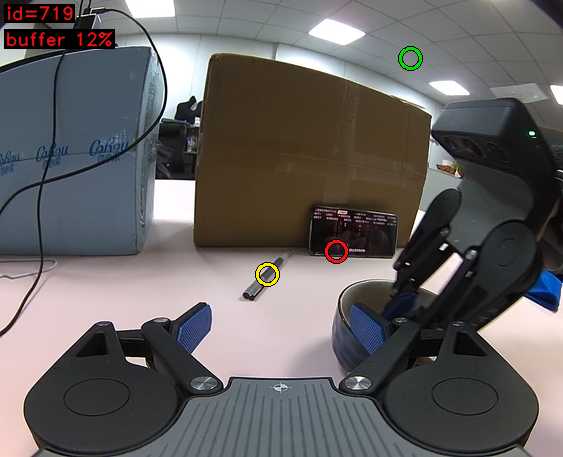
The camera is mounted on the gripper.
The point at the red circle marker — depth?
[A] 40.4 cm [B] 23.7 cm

A

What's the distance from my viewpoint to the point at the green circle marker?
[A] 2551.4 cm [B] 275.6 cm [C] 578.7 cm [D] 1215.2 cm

B

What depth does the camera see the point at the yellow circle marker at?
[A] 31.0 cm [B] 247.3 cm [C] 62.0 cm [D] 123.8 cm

A

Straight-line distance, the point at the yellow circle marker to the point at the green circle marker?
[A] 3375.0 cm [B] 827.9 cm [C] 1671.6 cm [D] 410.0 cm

D

